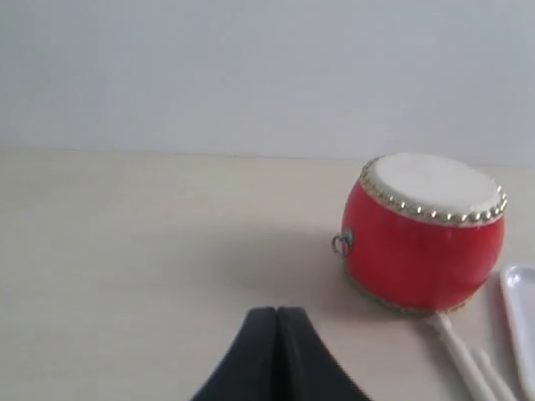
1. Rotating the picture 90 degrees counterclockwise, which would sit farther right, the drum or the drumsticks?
the drumsticks
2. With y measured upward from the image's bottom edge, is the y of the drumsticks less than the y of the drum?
yes
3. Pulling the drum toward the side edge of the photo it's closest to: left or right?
right
